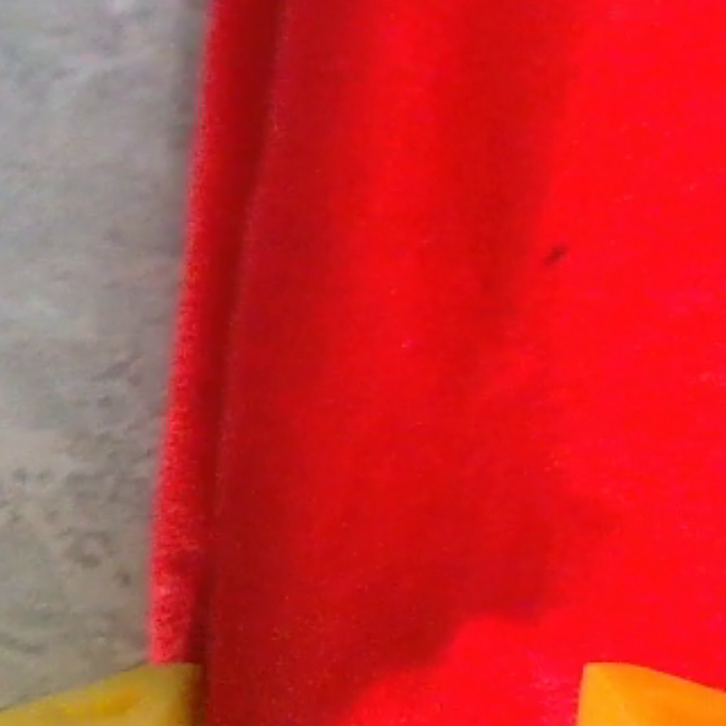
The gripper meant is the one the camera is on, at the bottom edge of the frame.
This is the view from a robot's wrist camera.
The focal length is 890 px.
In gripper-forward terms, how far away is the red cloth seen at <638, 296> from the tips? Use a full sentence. In the pointing direction, the distance still to close between the jaws and the red cloth seen at <638, 296> is 2.7 cm.
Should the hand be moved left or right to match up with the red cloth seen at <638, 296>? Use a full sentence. In this image, the red cloth seen at <638, 296> sits on the gripper's right.
